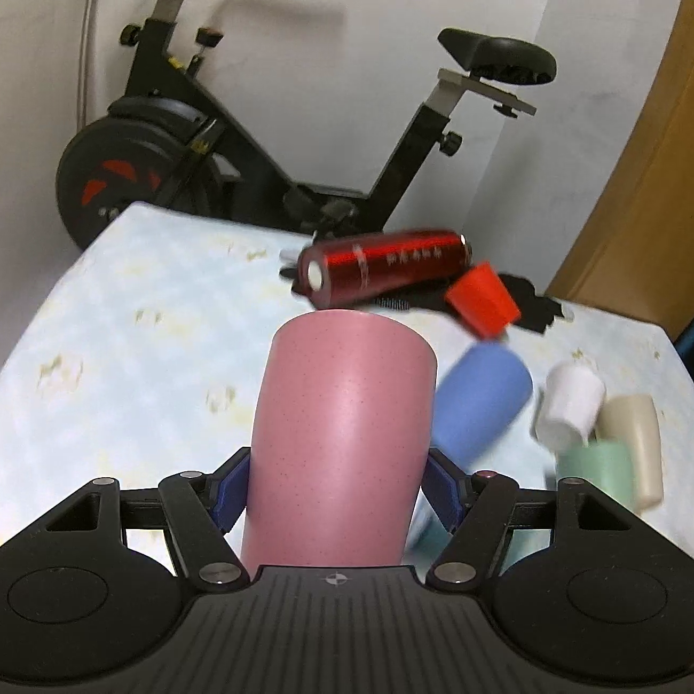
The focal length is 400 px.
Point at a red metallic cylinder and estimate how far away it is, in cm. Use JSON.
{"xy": [349, 270], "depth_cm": 34.1}
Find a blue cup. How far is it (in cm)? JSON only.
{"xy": [485, 388], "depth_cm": 27.1}
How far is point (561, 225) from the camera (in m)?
0.562
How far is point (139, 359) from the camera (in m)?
0.288
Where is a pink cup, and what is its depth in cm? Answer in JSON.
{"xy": [340, 444], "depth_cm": 11.1}
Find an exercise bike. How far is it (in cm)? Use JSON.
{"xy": [162, 143], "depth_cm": 60.5}
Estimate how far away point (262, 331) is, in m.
0.335
